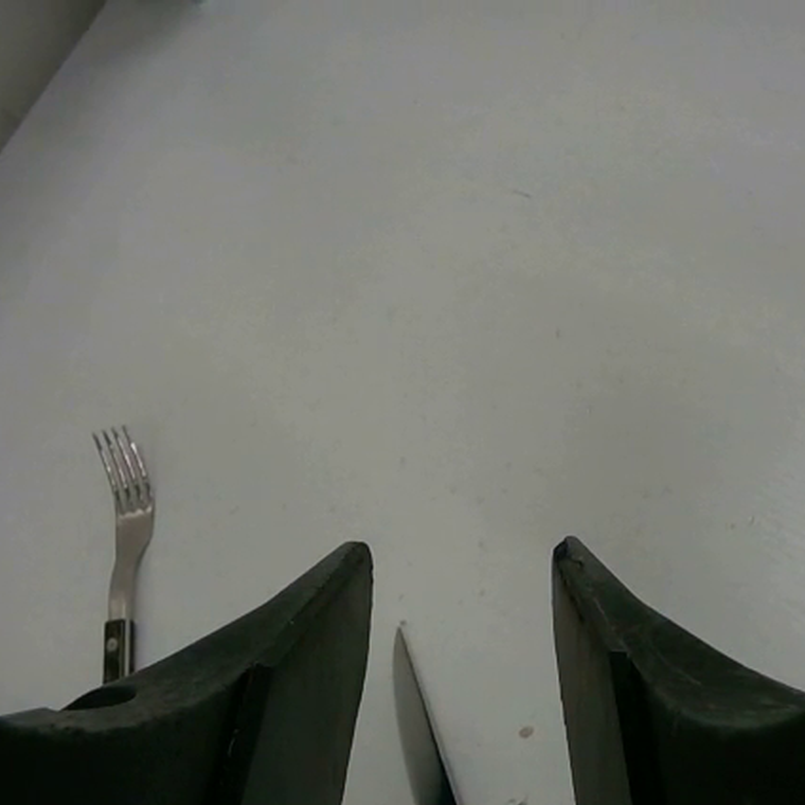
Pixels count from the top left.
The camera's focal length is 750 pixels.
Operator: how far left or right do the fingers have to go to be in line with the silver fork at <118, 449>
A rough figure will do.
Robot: 19 cm left.
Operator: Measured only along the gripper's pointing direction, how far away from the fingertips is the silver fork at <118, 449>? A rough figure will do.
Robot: About 18 cm, forward only.
